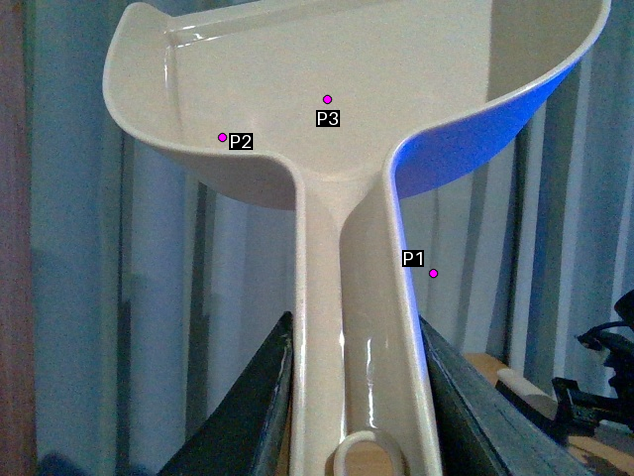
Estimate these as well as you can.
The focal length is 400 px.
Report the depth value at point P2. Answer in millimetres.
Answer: 210
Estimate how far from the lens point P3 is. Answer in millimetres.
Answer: 203
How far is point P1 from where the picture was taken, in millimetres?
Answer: 805
